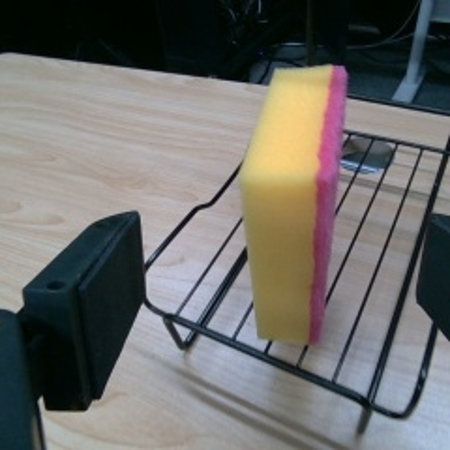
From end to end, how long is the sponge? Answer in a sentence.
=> Physically, the sponge is about 121 millimeters in length.
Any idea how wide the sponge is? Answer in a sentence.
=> The estimated width of the sponge is 30 millimeters.
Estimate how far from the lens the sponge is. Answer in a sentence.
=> The z-distance from the camera to the sponge is 124 millimeters.
